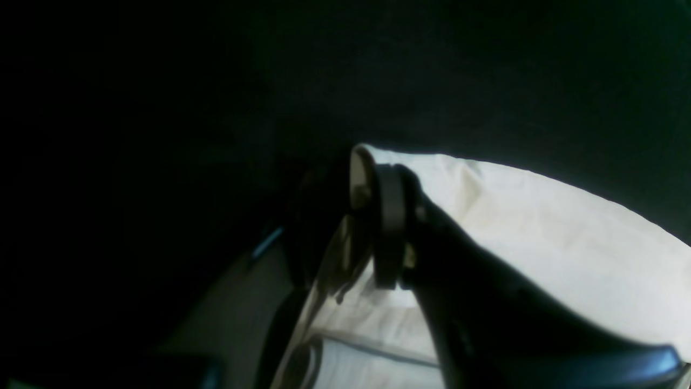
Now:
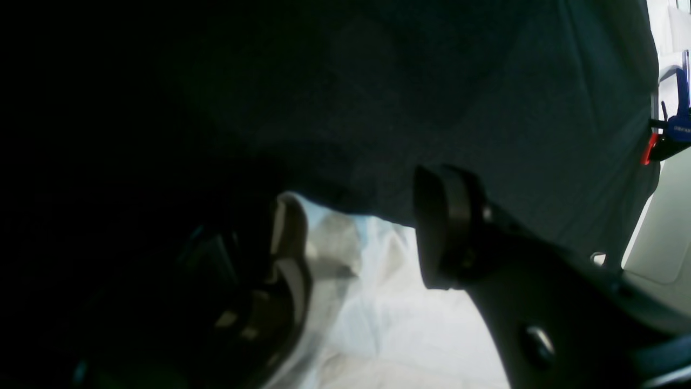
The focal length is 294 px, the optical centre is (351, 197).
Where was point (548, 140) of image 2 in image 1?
[662, 45]
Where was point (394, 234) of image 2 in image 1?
[465, 167]
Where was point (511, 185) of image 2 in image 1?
[614, 107]
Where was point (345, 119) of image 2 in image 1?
[399, 80]
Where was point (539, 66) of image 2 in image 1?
out of view
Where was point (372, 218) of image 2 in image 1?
[438, 155]
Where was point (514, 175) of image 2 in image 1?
[616, 95]
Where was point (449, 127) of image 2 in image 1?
[509, 63]
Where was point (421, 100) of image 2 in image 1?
[470, 45]
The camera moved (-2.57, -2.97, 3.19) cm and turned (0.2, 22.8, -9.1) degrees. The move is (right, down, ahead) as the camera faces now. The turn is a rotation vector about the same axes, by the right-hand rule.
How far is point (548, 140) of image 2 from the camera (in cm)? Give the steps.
Match in image 1: (662, 45)
Lens distortion: too large to triangulate
Estimated depth ≈ 24.6 cm
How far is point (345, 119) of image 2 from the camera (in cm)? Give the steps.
Match in image 1: (399, 80)
Lens distortion: small
With the camera's turn undone = (399, 80) rotated by (-0.2, -22.8, 9.1) degrees = (299, 81)
Disparity in x = 299 - 345 = -46 px
Pixels from centre = 299 - 351 = -52 px
Depth = (focal length · move right - pixels from centre · move ahead) / disparity = (294 · (-2.57) - (-52) · 3.19) / (-46) = (-755.58 - (-165.88)) / (-46) = -589.7 / (-46) = 12.8 cm
